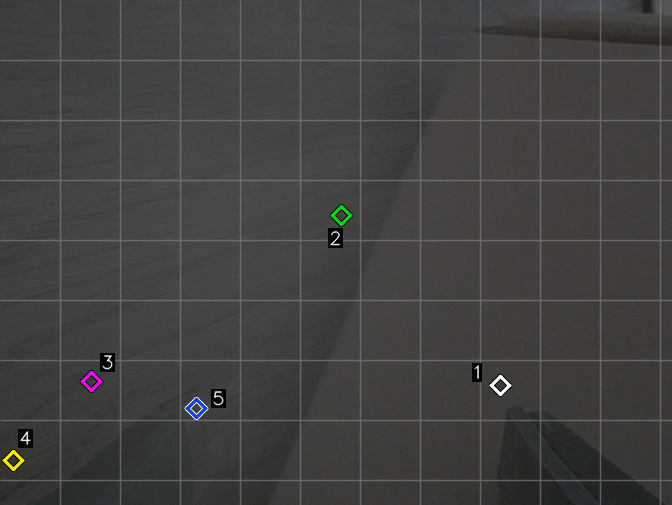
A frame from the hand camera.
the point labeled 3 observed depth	0.102 meters
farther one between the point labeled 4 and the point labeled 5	The point labeled 5
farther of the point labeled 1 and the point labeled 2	The point labeled 2
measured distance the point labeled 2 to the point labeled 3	0.057 meters
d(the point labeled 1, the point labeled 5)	0.050 meters
